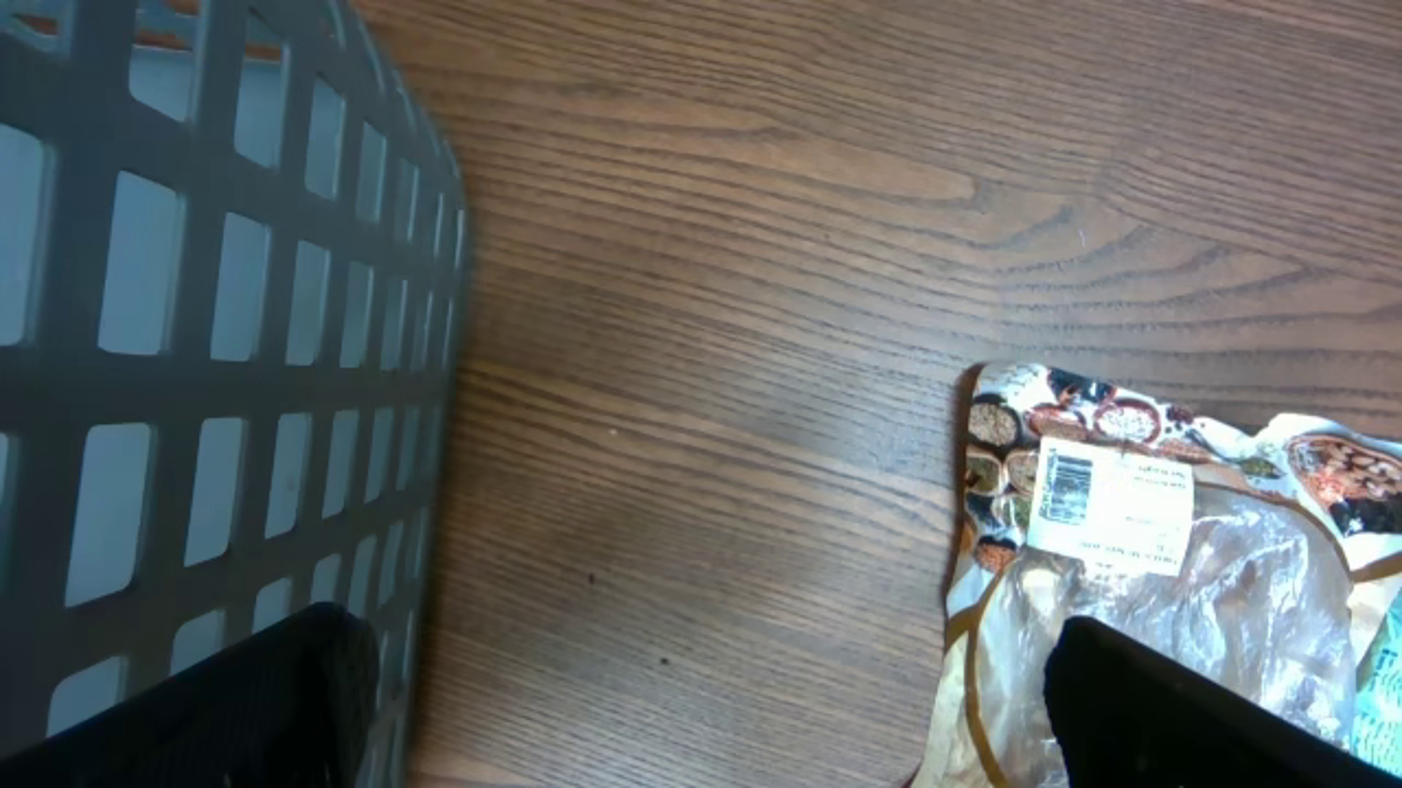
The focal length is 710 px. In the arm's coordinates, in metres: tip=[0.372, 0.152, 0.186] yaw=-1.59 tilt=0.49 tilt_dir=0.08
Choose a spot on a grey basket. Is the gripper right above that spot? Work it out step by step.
Grey basket: pixel (215, 130)
Spot straight below the gripper: (726, 494)
Error right in the image ≈ -0.084 m
Error up in the image ≈ 0.079 m
Image right, in the arm's axes = (cos(yaw), sin(yaw)) = (cos(-1.59), sin(-1.59)) = (-0.019, -1.000)
Image up, in the arm's axes = (-sin(yaw), cos(yaw)) = (1.000, -0.019)
Move = error right · image right + error up · image up = -0.084 · (-0.019, -1.000) + 0.079 · (1.000, -0.019) = (0.081, 0.082) m
Target = tip + move = (0.372, 0.152) + (0.081, 0.082) = (0.453, 0.234) m
Distance to move = √(0.081² + 0.082²) = 0.115 m
Lined up (within 0.02 m)? 0.115 ≥ 0.02, so no
